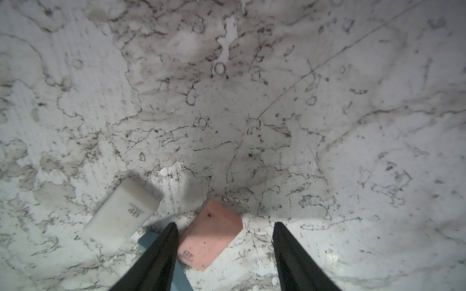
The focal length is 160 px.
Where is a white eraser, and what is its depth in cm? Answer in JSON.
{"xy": [123, 209], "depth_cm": 9.6}
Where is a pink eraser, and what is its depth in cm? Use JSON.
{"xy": [212, 236], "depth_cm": 10.3}
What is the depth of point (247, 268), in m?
0.124
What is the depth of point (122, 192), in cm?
9.4
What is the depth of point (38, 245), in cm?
12.0
